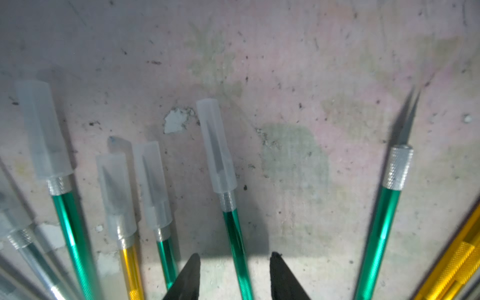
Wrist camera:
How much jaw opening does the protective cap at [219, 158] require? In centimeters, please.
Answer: ~1.1 centimeters
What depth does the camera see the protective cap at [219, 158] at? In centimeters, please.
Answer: ~8.6 centimeters
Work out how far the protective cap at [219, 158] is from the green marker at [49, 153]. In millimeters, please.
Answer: ~82 millimeters
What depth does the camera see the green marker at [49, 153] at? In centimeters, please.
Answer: ~8.1 centimeters
